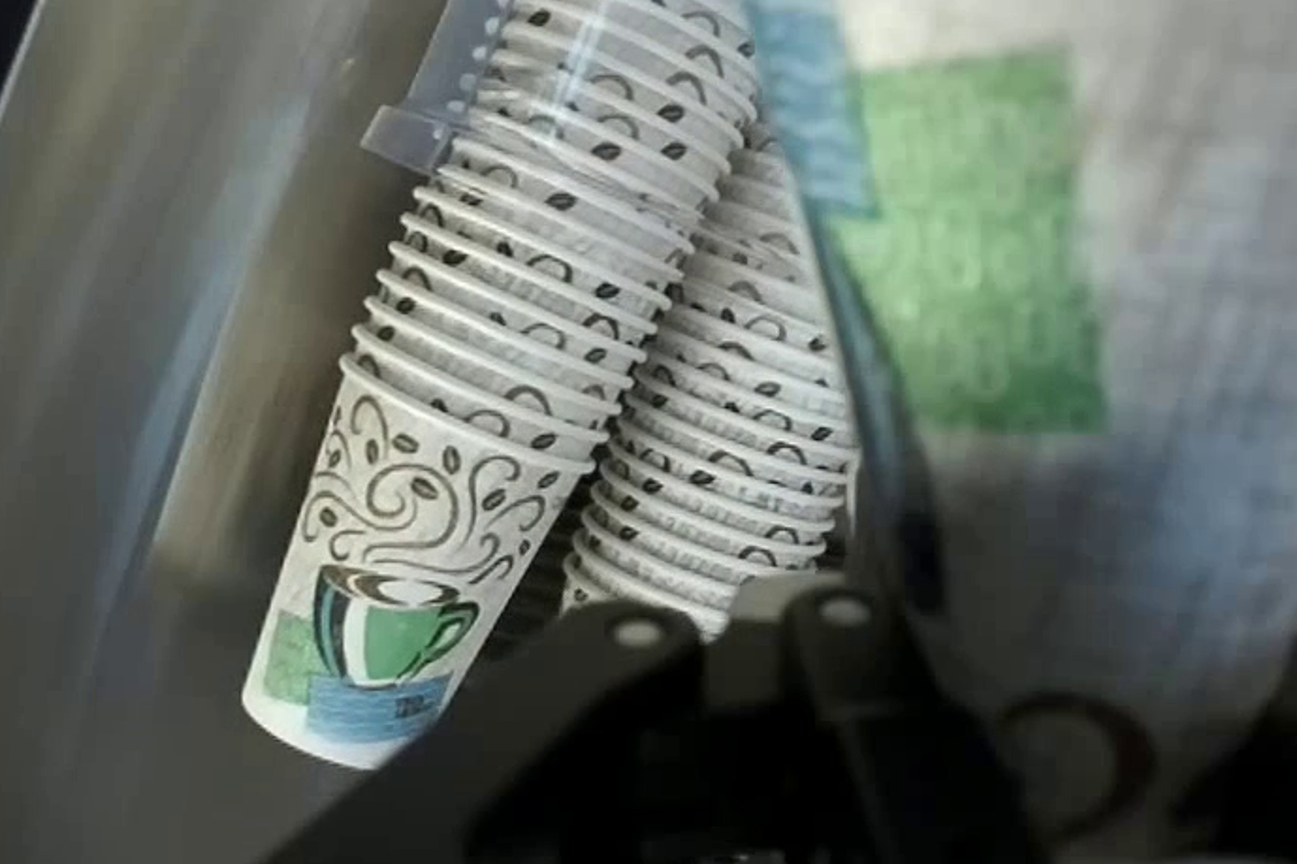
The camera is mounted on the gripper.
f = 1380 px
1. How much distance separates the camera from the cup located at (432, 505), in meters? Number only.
0.411
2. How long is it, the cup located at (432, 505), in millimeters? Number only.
113
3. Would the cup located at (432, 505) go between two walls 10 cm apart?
Yes
